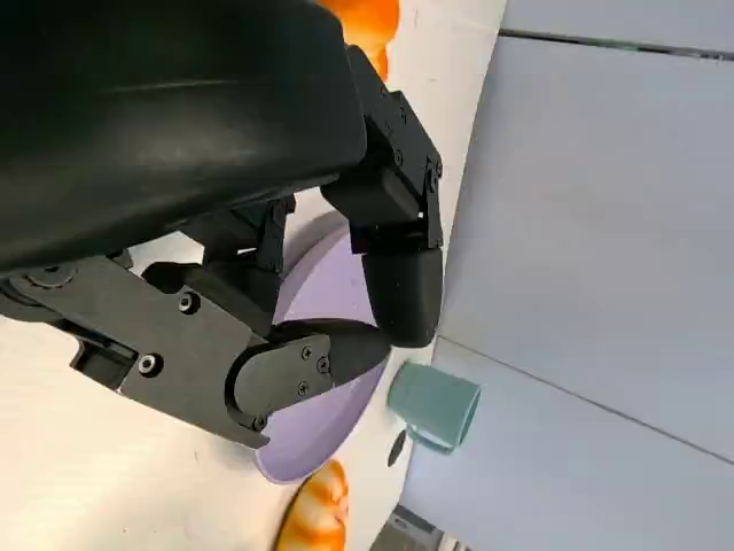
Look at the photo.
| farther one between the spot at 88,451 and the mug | The mug. |
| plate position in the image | 314,427 |
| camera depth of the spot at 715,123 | 40.9 centimetres. |
